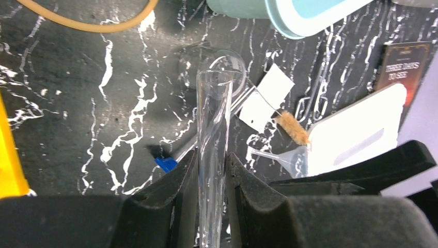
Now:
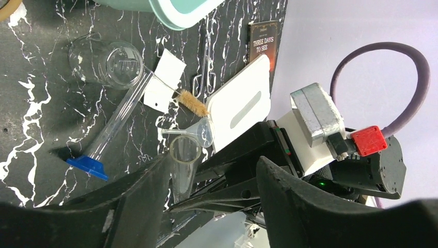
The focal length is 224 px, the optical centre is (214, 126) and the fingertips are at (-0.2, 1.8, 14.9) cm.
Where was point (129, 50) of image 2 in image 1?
[235, 60]
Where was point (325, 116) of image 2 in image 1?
out of view
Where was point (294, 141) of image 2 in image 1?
out of view
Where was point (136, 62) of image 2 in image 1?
[239, 73]
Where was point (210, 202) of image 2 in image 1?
out of view
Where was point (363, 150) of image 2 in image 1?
out of view
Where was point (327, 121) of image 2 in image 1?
out of view
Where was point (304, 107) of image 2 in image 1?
out of view
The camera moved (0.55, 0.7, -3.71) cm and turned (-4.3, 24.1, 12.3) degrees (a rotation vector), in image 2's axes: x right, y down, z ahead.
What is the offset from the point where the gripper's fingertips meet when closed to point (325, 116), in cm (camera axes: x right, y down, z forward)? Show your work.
Match in image 1: out of view, so can't triangulate
Estimated depth: about 16.2 cm
Right of the camera = (x - centre x) * depth / focal length = (325 - 214) * 16.2 / 224 = 8.0 cm
Down from the camera = (y - centre y) * depth / focal length = (116 - 126) * 16.2 / 224 = -0.7 cm
Offset = (right, down, depth) - fingertips = (8.0, -0.7, 16.2) - (-0.2, 1.8, 14.9) = (8.2, -2.5, 1.3) cm
If I closed now, would that point be between the fingertips? no
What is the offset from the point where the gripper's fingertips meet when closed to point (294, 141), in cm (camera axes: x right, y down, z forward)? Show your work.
Match in image 1: out of view, so can't triangulate
Estimated depth: about 21.0 cm
Right of the camera = (x - centre x) * depth / focal length = (294 - 214) * 21.0 / 224 = 7.5 cm
Down from the camera = (y - centre y) * depth / focal length = (141 - 126) * 21.0 / 224 = 1.4 cm
Offset = (right, down, depth) - fingertips = (7.5, 1.4, 21.0) - (-0.2, 1.8, 14.9) = (7.7, -0.4, 6.1) cm
If I closed now, would that point be between the fingertips? no
